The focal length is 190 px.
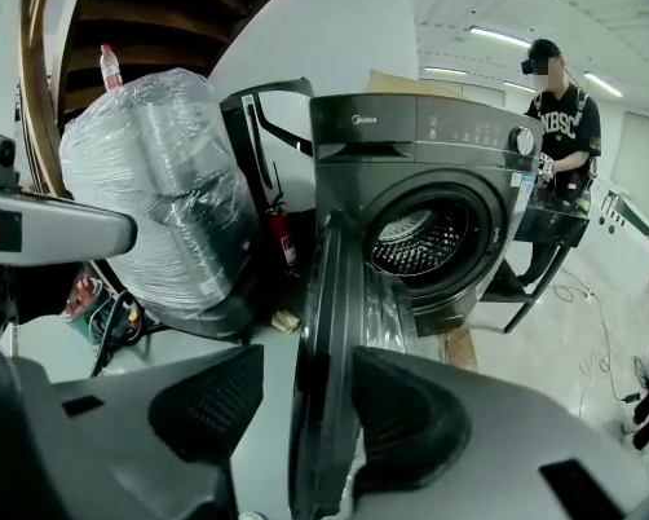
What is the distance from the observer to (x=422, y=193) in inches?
15.40

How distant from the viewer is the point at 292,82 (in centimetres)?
85.9

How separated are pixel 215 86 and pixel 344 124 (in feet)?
5.730

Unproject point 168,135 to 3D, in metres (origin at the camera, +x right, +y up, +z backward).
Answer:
(-0.462, 0.370, -0.414)

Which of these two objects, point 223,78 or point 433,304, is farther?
point 223,78

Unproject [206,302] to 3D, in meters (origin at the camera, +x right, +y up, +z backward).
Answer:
(-0.452, -0.167, -0.670)

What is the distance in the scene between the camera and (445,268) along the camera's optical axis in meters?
0.610

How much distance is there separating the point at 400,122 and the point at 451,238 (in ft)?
1.645

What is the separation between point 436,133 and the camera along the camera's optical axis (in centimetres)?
30.8

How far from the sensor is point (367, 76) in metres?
1.075

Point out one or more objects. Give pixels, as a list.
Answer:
- dark grey washing machine [440,210]
- person [556,145]

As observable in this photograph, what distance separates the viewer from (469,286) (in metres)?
0.576

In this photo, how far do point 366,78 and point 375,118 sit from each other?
4.351 ft

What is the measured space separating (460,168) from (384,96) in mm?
217

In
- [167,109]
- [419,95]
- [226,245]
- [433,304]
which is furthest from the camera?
[226,245]

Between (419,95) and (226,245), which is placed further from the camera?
(226,245)

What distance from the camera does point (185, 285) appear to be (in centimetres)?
60.6

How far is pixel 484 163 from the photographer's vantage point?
33.3 centimetres
